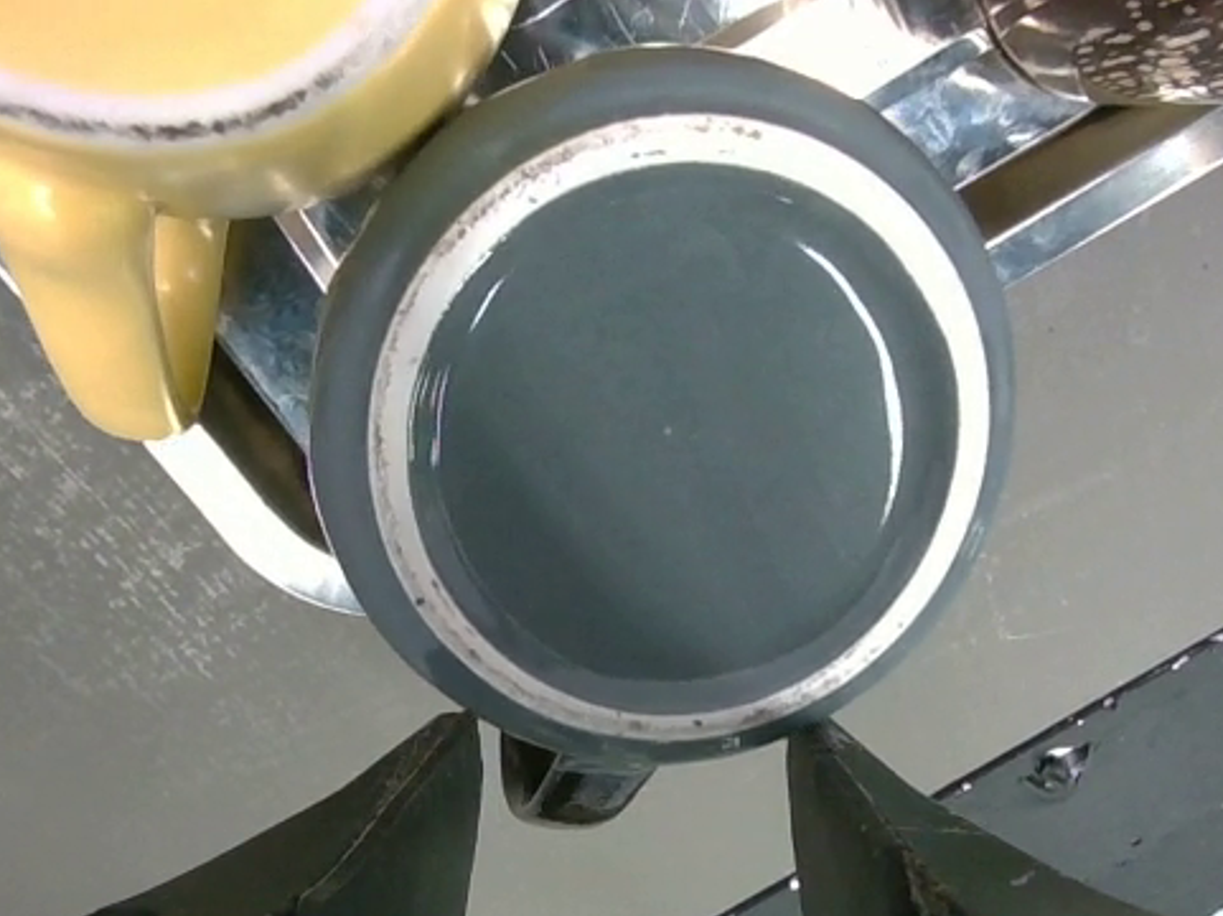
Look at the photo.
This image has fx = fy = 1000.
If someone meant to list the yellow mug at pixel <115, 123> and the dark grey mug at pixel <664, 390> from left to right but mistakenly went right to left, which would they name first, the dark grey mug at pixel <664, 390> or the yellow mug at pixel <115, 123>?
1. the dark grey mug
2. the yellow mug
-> 1.
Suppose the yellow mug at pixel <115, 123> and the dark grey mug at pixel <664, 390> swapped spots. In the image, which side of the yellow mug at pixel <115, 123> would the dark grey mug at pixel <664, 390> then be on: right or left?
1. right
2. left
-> 2.
